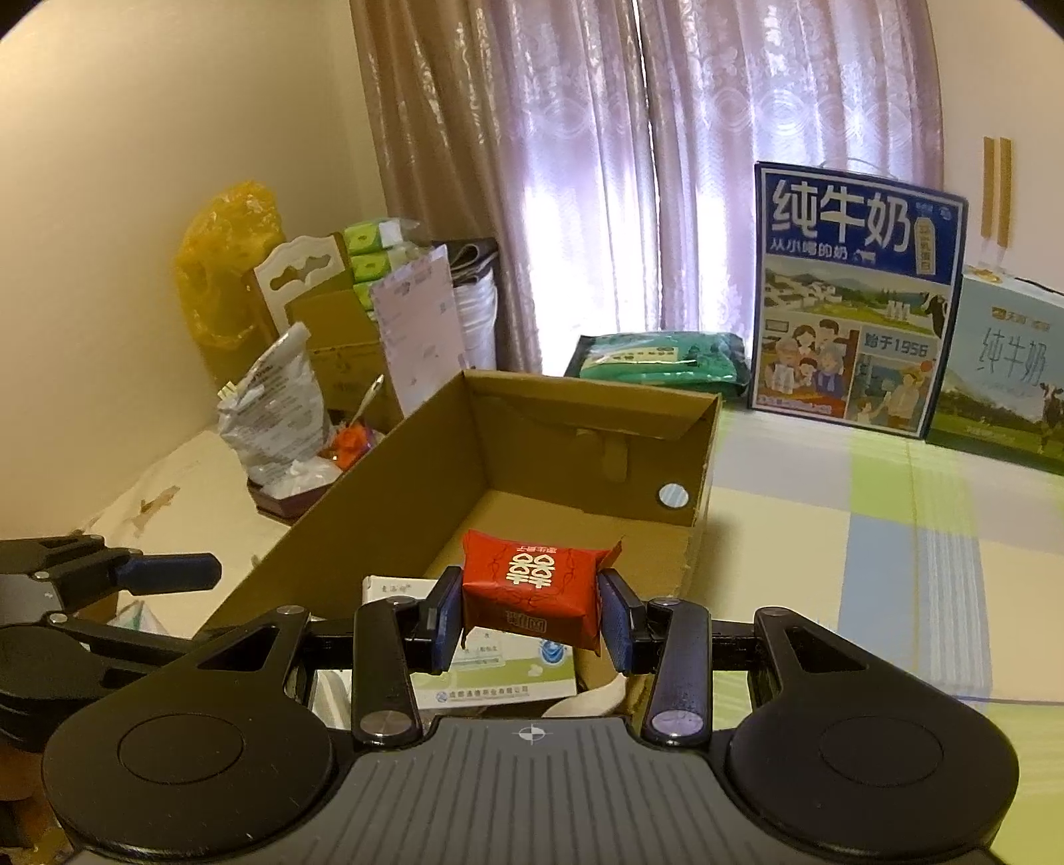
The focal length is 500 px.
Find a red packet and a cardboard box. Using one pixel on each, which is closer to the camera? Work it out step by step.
Red packet: pixel (533, 589), depth ~ 13.2 cm
Cardboard box: pixel (504, 454), depth ~ 44.6 cm
Compare the depths: 13.2 < 44.6
Closer: red packet
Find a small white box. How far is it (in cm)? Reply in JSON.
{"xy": [497, 668], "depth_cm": 26.1}
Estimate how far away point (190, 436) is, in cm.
133.0
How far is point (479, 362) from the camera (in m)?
1.60
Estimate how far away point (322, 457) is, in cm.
103.1
